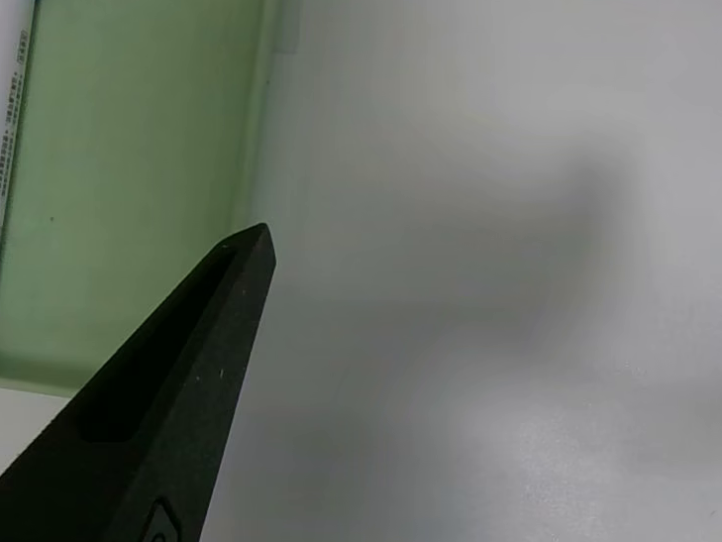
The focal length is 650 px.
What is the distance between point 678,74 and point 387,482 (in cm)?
16.0

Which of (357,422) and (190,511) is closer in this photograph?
(190,511)

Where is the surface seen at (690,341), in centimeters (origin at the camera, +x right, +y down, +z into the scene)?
(10.4, 2.2, 19.1)

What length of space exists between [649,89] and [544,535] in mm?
145

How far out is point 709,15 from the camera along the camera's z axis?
197 millimetres

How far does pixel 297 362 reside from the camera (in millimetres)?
203

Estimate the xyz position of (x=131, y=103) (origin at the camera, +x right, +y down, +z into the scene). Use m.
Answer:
(-0.069, -0.051, 0.210)

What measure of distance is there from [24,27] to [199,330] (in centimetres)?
15.0

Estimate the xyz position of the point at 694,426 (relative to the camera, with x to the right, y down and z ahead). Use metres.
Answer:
(0.105, 0.049, 0.189)

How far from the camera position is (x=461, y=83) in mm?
204

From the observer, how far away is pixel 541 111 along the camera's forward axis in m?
0.200

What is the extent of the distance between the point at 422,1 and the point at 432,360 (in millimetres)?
114

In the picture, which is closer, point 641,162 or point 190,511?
point 190,511

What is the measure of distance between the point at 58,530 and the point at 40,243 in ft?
0.516

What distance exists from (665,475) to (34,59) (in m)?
0.233

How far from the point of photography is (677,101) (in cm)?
19.6

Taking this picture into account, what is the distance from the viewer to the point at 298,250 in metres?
0.205

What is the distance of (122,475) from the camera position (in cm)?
7.7

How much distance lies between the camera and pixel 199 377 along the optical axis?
0.096 m

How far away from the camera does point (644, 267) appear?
194mm

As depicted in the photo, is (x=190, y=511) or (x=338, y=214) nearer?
(x=190, y=511)
